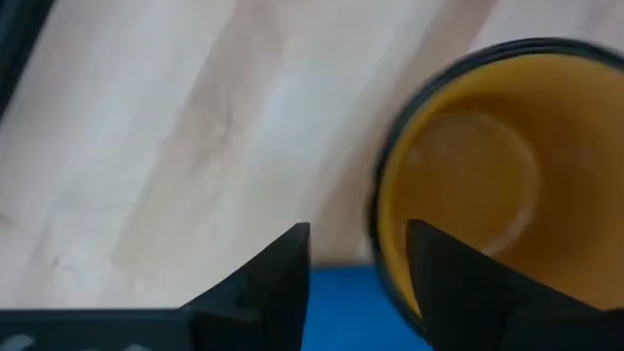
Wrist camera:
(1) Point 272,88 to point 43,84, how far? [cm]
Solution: around 13.6 centimeters
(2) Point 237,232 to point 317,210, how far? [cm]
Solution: around 4.9 centimeters
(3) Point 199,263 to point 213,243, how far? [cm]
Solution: around 1.5 centimeters
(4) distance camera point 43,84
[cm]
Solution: around 21.7 centimeters
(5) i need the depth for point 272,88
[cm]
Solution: around 21.0 centimeters
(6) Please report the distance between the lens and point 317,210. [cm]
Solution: around 21.3 centimeters
